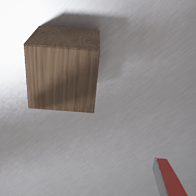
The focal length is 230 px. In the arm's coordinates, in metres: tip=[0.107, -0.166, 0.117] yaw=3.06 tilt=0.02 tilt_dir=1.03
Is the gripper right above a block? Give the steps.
Block: pixel (62, 68)
Going straight down, the gripper lands at: (81, 83)
Offset right in the image ≈ -0.010 m
Offset up in the image ≈ 0.034 m
Image right, in the arm's axes = (cos(yaw), sin(yaw)) = (cos(3.06), sin(3.06)) = (-0.997, 0.082)
Image up, in the arm's axes = (-sin(yaw), cos(yaw)) = (-0.082, -0.997)
Move = offset right × image right + offset up × image up = -0.010 × (-0.997, 0.082) + 0.034 × (-0.082, -0.997) = (0.007, -0.035) m
Target = tip + move = (0.107, -0.166) + (0.007, -0.035) = (0.114, -0.201) m
Distance to move = √(0.007² + (-0.035)²) = 0.036 m
Lined up (within 0.02 m)? 0.036 ≥ 0.02, so no
